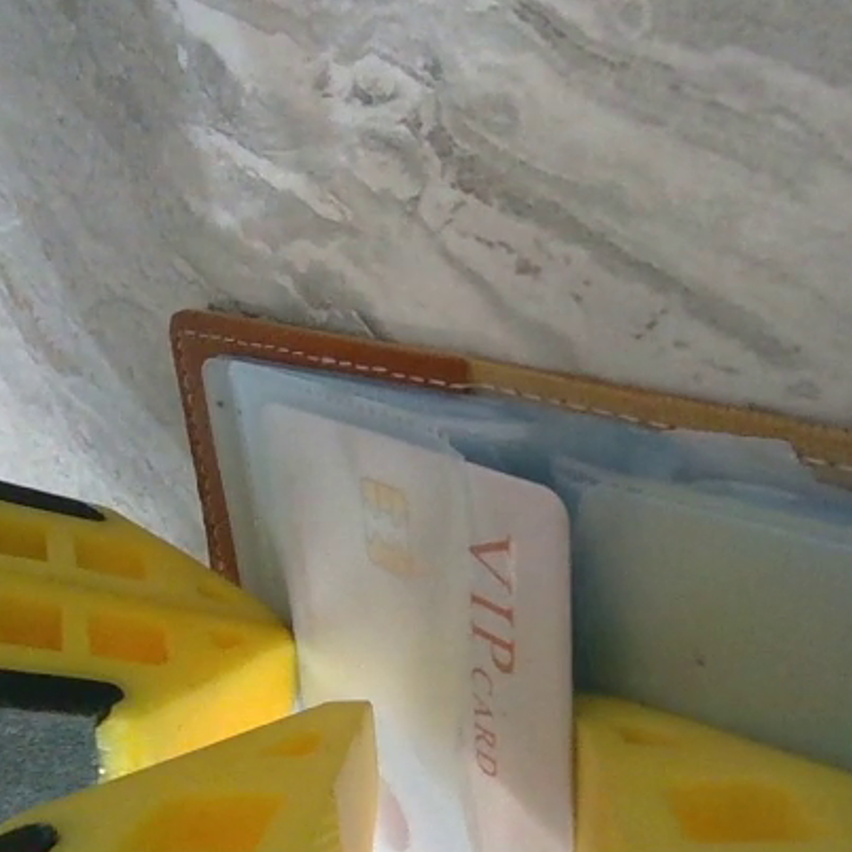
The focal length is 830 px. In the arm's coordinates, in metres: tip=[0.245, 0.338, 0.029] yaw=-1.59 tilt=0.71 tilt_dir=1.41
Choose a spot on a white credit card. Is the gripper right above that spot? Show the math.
White credit card: at (511, 547)
Where the gripper would land: (474, 730)
Offset right in the picture ≈ 0.005 m
Offset up in the picture ≈ 0.025 m
Picture right, in the arm's axes = (cos(yaw), sin(yaw)) = (cos(-1.59), sin(-1.59)) = (-0.019, -1.000)
Picture up, in the arm's axes = (-sin(yaw), cos(yaw)) = (1.000, -0.019)
Move = offset right · picture right + offset up · picture up = 0.005 · (-0.019, -1.000) + 0.025 · (1.000, -0.019) = (0.025, -0.005) m
New position = tip + move = (0.245, 0.338) + (0.025, -0.005) = (0.270, 0.333) m
Distance to move = √(0.025² + (-0.005)²) = 0.025 m
Lined up (within 0.02 m)? 0.025 ≥ 0.02, so no
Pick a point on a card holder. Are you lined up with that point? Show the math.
Card holder: at (331, 346)
Where the gripper would land: (474, 730)
Offset right in the picture ≈ -0.031 m
Offset up in the picture ≈ 0.038 m
Picture right, in the arm's axes = (cos(yaw), sin(yaw)) = (cos(-1.59), sin(-1.59)) = (-0.019, -1.000)
Picture up, in the arm's axes = (-sin(yaw), cos(yaw)) = (1.000, -0.019)
Move = offset right · picture right + offset up · picture up = -0.031 · (-0.019, -1.000) + 0.038 · (1.000, -0.019) = (0.039, 0.030) m
New position = tip + move = (0.245, 0.338) + (0.039, 0.030) = (0.284, 0.368) m
Distance to move = √(0.039² + 0.030²) = 0.049 m
Lined up (within 0.02 m)? 0.049 ≥ 0.02, so no
